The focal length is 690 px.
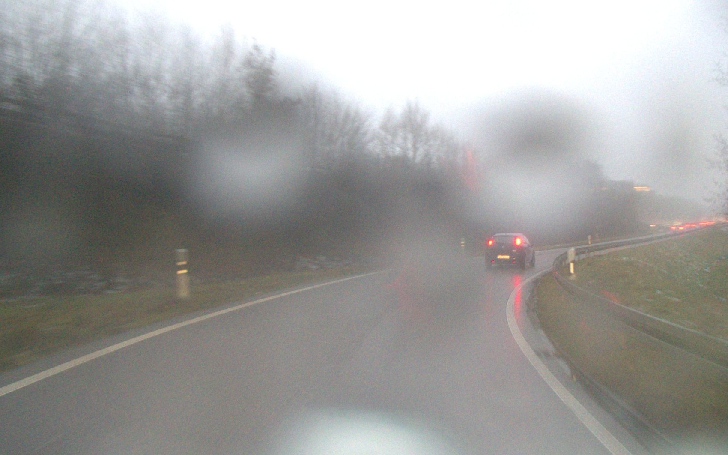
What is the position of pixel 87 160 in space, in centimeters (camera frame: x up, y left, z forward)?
(192, 838, 2106)

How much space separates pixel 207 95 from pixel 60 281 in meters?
15.6

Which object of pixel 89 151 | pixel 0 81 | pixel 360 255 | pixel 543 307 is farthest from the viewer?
pixel 360 255

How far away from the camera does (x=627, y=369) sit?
7.25m

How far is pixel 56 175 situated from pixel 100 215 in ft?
10.8

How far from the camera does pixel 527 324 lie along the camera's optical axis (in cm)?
1197

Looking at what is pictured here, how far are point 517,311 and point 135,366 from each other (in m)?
8.38

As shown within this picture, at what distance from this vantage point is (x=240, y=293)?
14.9 m

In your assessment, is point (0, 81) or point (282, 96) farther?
point (282, 96)

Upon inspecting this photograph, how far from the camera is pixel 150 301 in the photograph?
12.1 metres

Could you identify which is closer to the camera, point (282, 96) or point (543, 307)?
point (543, 307)

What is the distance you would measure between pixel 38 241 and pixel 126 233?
3717 millimetres

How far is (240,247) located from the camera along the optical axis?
28812 mm

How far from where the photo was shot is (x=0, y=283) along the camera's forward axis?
15.7m

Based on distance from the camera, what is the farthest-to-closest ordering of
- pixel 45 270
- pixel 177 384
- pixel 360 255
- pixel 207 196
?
1. pixel 360 255
2. pixel 207 196
3. pixel 45 270
4. pixel 177 384

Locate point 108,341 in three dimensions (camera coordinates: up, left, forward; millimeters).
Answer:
(-1306, 3058, 8325)

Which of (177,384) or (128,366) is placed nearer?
(177,384)

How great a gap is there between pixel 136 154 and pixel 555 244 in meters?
15.5

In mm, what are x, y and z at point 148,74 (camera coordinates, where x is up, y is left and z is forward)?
(6346, 9348, 30241)

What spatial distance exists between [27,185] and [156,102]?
11712mm

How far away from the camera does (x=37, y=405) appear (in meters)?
5.45

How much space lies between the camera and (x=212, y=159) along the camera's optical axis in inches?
1106

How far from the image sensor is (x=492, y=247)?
1110 inches
